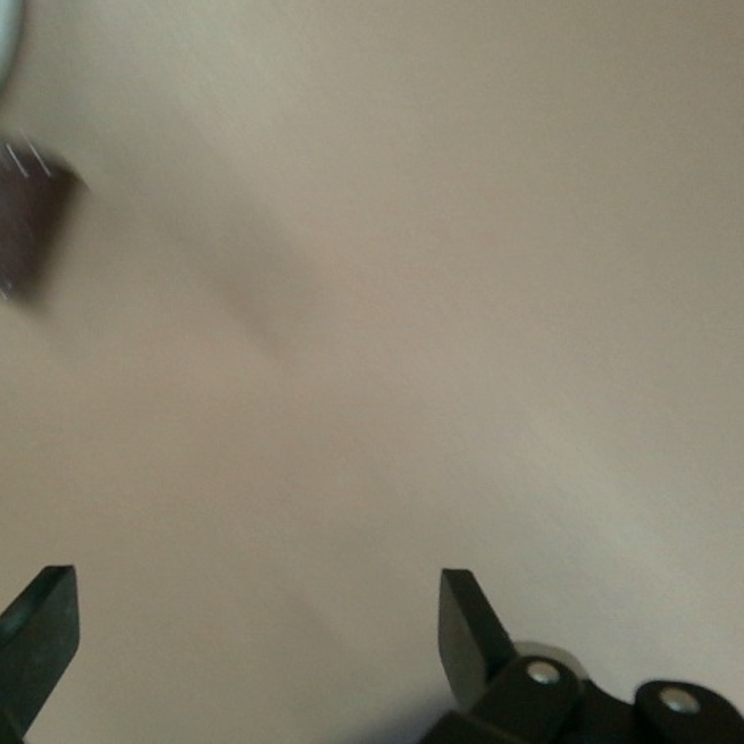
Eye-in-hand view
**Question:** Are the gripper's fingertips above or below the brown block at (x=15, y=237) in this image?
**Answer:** below

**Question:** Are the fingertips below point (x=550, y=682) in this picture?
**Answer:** no

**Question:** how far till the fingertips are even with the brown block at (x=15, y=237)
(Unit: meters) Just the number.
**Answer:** 0.101

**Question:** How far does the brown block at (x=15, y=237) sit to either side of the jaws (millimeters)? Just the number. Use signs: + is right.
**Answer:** -108

